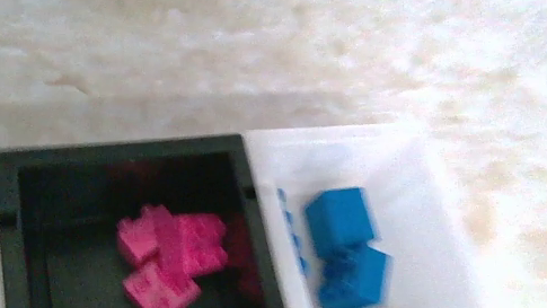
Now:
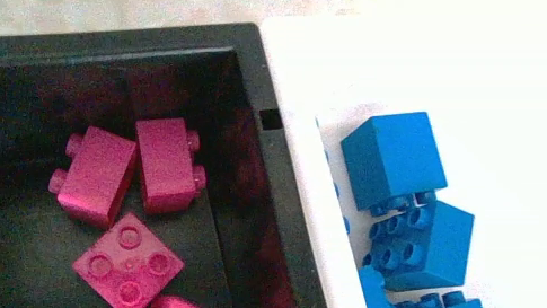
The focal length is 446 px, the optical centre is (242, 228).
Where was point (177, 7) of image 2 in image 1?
[185, 108]
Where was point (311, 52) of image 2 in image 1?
[276, 151]
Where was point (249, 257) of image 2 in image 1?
[237, 283]
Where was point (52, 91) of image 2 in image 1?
[113, 175]
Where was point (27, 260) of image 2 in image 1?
[78, 287]
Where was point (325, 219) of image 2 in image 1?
[285, 256]
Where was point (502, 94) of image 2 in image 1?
[423, 169]
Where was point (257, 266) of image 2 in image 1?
[242, 289]
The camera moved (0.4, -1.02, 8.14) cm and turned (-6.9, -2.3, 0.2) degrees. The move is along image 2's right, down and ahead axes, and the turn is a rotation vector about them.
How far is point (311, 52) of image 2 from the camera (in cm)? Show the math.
Match in image 1: (276, 151)
Lens distortion: small
Without the rotation = (276, 151) rotated by (6.9, 2.3, -0.2) degrees = (295, 94)
Parallax in y = 94 - 52 = 42 px
Pixels from centre = 94 - 228 = -134 px
Depth = (focal length * move down - pixels from centre * move ahead) / parallax = (446 * (-1.02) - (-134) * 8.14) / 42 = (-454.92 - (-1090.76)) / 42 = 635.84 / 42 = 15.1 cm
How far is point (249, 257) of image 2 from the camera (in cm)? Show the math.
Match in image 1: (237, 283)
Lens distortion: small
Without the rotation = (237, 283) rotated by (6.9, 2.3, -0.2) degrees = (255, 229)
Parallax in y = 229 - 257 = -28 px
Pixels from centre = 229 - 228 = 1 px
Depth = (focal length * move down - pixels from centre * move ahead) / parallax = (446 * (-1.02) - 1 * 8.14) / (-28) = (-454.92 - 8.14) / (-28) = -463.06 / (-28) = 16.5 cm
